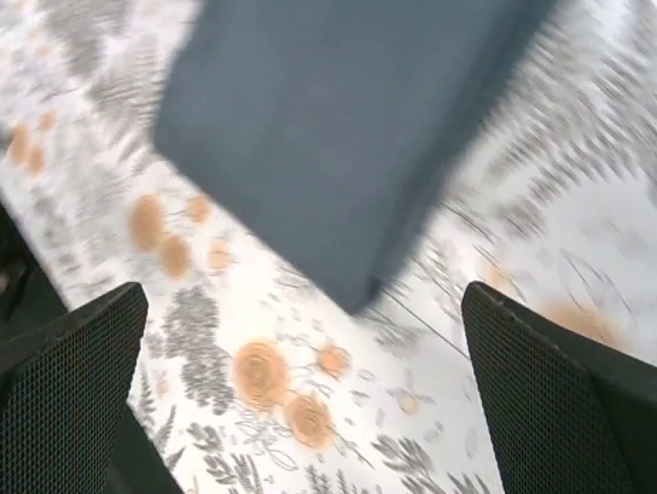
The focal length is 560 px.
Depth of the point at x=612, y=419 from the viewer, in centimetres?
I'd say 7.8 centimetres.
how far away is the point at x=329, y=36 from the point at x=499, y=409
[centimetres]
About 21.2 centimetres.
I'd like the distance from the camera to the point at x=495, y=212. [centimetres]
The point at x=495, y=212 sits about 25.6 centimetres away.
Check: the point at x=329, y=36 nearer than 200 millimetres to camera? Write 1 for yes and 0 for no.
0
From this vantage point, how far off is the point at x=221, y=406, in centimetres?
Its depth is about 35.4 centimetres.
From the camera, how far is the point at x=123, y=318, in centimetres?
Roughly 13.0 centimetres from the viewpoint.
